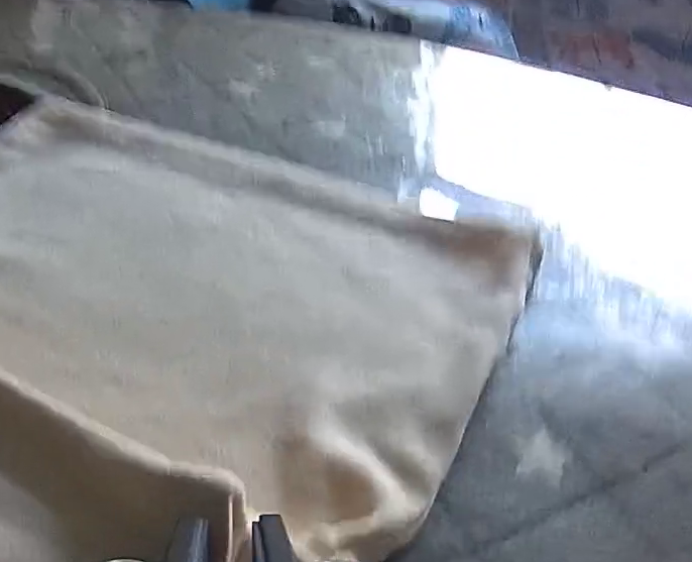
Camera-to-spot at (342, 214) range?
34.1 cm
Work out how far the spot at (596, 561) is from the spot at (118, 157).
28.5 cm
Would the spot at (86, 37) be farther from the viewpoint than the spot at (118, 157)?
Yes
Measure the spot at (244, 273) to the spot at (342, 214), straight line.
7.0 cm
